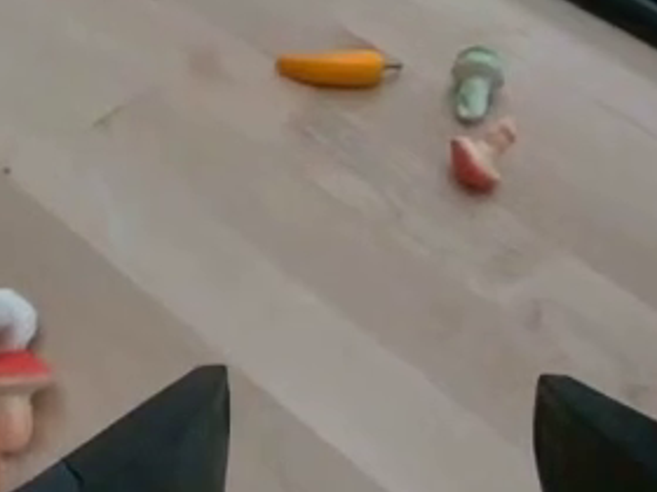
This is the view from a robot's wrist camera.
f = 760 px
- Depth of the point at (59, 127) from the viewer, in m? Return JSON.
- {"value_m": 0.362}
- Depth of the point at (383, 427) from the viewer, in m? Return JSON.
- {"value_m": 0.289}
- Depth of the point at (580, 76) from the viewer, in m? Return JSON.
- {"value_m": 0.414}
- Depth of the point at (374, 451) from the viewer, in m? Return JSON.
- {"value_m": 0.284}
